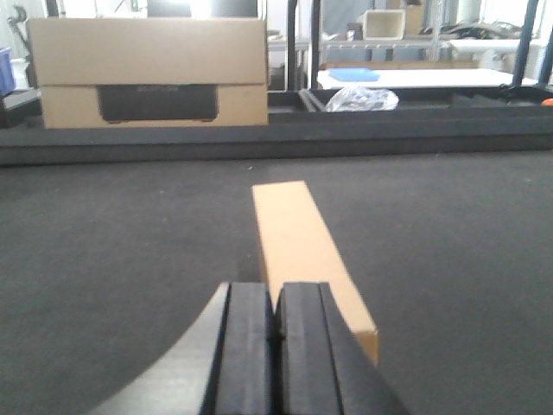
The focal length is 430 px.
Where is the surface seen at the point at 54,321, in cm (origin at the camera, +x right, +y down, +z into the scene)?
(-22.8, 14.1, 46.0)

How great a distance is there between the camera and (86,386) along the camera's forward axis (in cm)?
37.9

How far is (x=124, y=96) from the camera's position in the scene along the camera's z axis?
894 mm

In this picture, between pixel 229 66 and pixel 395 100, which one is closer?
pixel 229 66

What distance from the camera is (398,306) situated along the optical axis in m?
0.479

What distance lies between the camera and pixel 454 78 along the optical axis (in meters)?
2.364

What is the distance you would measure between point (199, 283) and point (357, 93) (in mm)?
1378

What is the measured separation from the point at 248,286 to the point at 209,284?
41.4cm

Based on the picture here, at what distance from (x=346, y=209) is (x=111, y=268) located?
372 mm

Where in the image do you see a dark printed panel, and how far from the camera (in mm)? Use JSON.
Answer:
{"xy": [158, 103], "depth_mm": 906}

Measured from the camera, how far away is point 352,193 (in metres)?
0.771

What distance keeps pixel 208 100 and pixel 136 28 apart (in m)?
0.196

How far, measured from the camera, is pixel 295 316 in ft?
0.339

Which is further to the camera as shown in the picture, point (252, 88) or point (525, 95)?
point (525, 95)

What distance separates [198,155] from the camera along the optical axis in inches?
36.61

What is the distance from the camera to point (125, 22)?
0.852 m

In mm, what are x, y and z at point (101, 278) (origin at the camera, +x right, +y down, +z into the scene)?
(-205, 111, 531)

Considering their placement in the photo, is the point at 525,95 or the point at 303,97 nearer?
the point at 303,97
